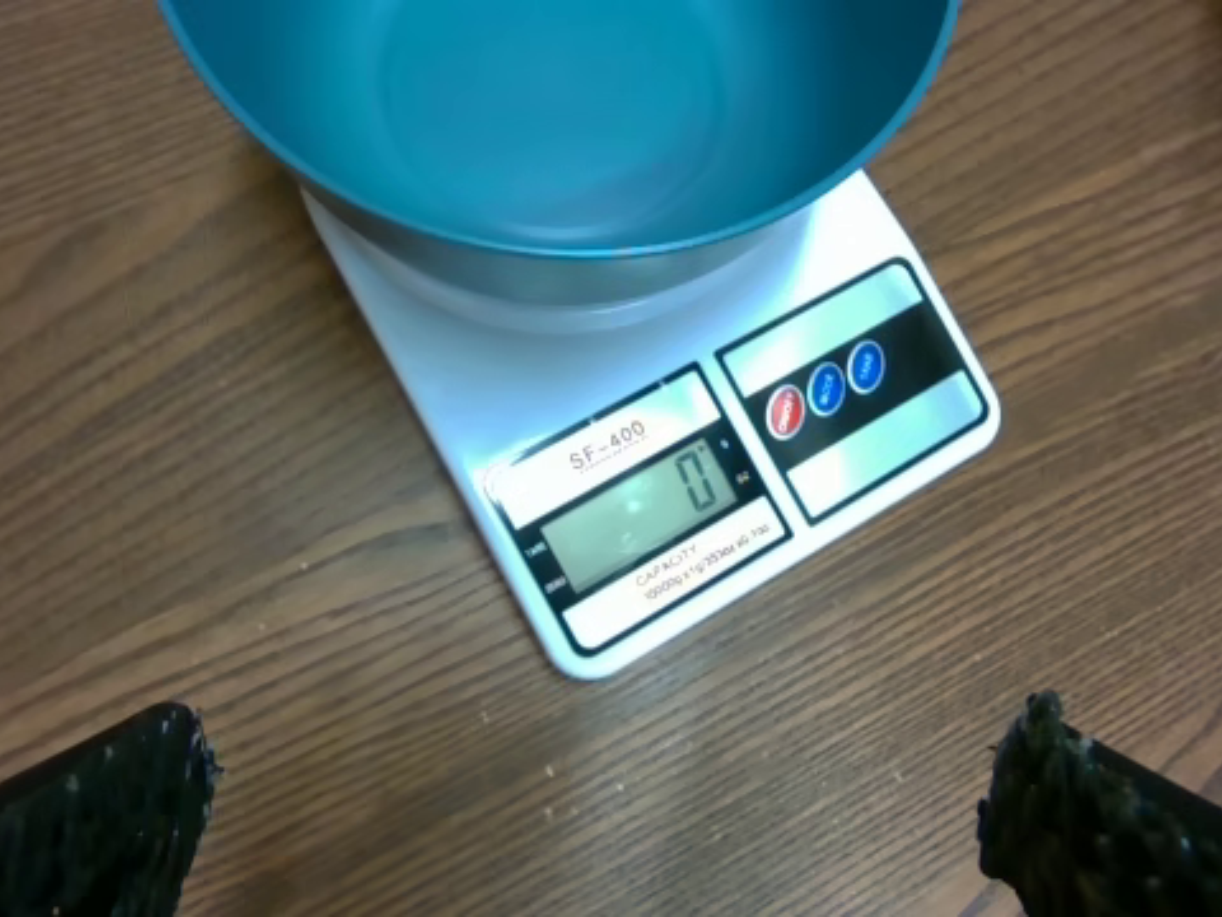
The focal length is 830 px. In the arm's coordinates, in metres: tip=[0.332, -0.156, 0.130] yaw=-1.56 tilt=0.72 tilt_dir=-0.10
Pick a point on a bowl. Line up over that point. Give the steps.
Bowl: at (563, 115)
Spot straight below the gripper: (557, 711)
Error right in the image ≈ -0.004 m
Error up in the image ≈ 0.157 m
Image right, in the arm's axes = (cos(yaw), sin(yaw)) = (cos(-1.56), sin(-1.56)) = (0.011, -1.000)
Image up, in the arm's axes = (-sin(yaw), cos(yaw)) = (1.000, 0.011)
Move = error right * image right + error up * image up = -0.004 * (0.011, -1.000) + 0.157 * (1.000, 0.011) = (0.157, 0.006) m
Target = tip + move = (0.332, -0.156) + (0.157, 0.006) = (0.489, -0.150) m
Distance to move = sqrt(0.157^2 + 0.006^2) = 0.157 m
Lined up to begin with (within 0.02 m)? 0.157 >= 0.02, so no
